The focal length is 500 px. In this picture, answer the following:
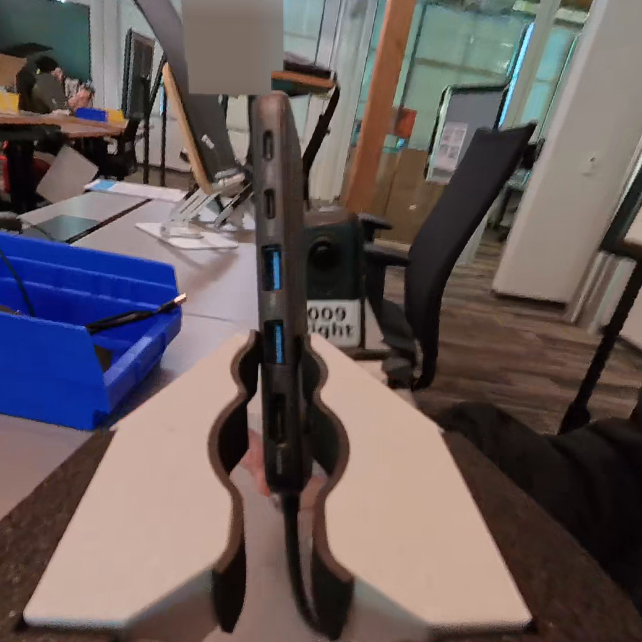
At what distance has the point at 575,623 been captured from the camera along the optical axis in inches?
2.43

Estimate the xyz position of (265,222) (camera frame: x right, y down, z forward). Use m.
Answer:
(-0.016, -0.025, 0.139)

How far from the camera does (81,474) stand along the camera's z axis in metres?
0.080

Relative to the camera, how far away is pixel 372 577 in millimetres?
66

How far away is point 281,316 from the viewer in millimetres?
136

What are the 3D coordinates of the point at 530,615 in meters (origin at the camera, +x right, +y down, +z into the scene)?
(0.027, 0.039, 0.062)

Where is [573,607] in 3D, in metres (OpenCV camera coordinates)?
(0.033, 0.039, 0.064)

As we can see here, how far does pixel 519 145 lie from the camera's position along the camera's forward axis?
1193mm

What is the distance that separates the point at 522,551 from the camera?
72 mm

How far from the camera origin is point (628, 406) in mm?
2680

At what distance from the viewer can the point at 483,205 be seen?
121.7cm

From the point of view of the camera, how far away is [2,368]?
1.265ft
